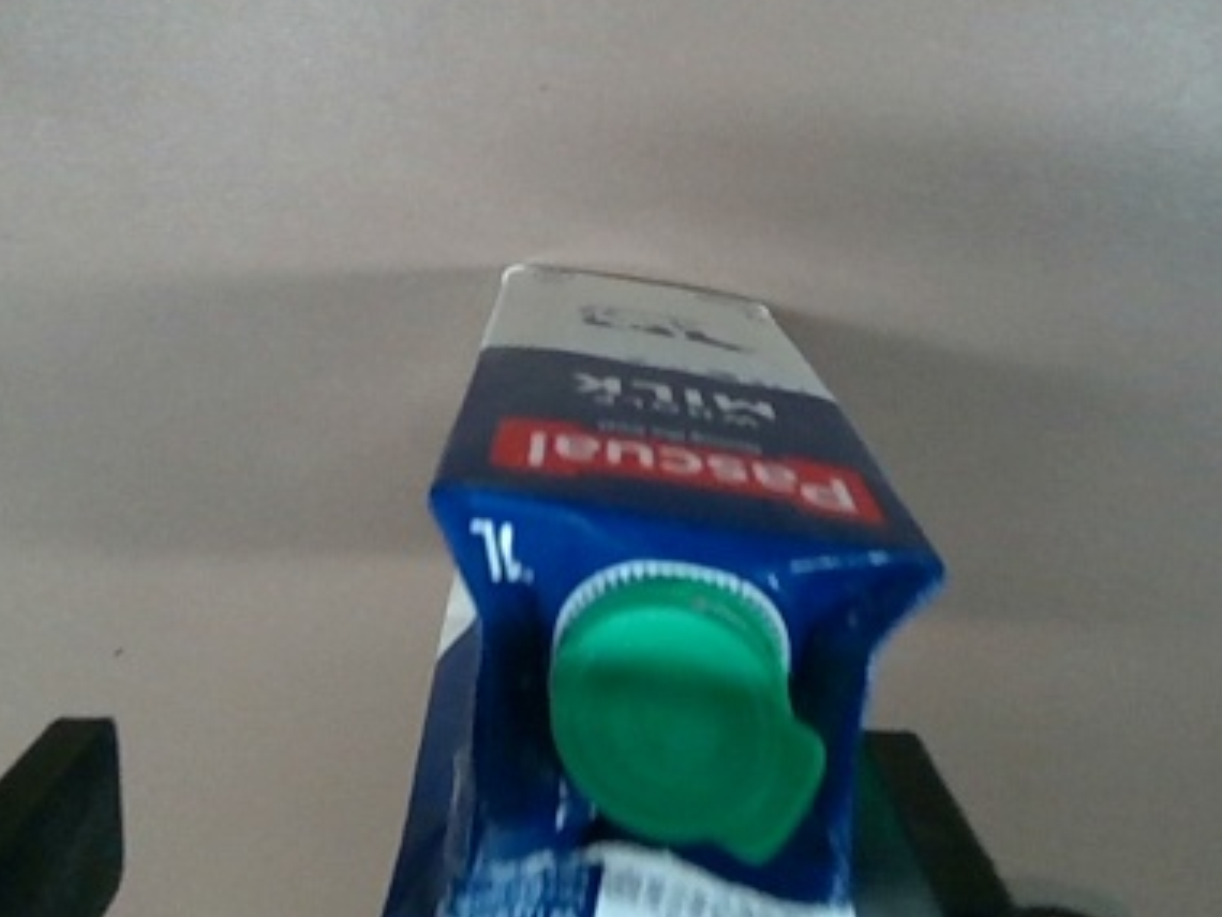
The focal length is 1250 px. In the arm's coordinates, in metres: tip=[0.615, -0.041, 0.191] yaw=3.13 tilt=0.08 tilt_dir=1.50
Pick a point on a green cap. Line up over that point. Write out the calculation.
Green cap: at (680, 738)
Spot straight below the gripper: (489, 790)
Gap right in the picture ≈ 0.025 m
Gap up in the picture ≈ 0.010 m
Picture right, in the arm's axes = (cos(yaw), sin(yaw)) = (cos(3.13), sin(3.13)) = (-1.000, 0.012)
Picture up, in the arm's axes = (-sin(yaw), cos(yaw)) = (-0.012, -1.000)
Move = gap right · picture right + gap up · picture up = 0.025 · (-1.000, 0.012) + 0.010 · (-0.012, -1.000) = (-0.025, -0.010) m
New position = tip + move = (0.615, -0.041) + (-0.025, -0.010) = (0.590, -0.051) m
Length of the move = √((-0.025)² + (-0.010)²) = 0.027 m
Already lined up (within 0.02 m)? 0.027 ≥ 0.02, so no
